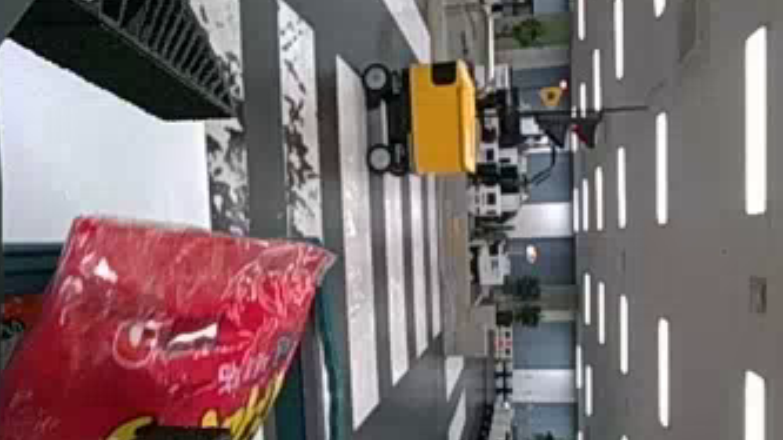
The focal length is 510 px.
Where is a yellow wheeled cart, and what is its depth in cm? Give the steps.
Location: (443, 123)
Opposite edges: (419, 67), (422, 173)
Size in the image = sqrt((422 - 419)^2 + (173 - 67)^2) = 106 px
Actual size ≈ 68.8 cm
Depth = focal length * actual size / size in the image = 510 * 68.8 / 106 = 331.0 cm
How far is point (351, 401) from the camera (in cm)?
306.5
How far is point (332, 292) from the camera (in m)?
2.798
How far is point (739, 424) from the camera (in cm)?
394.7
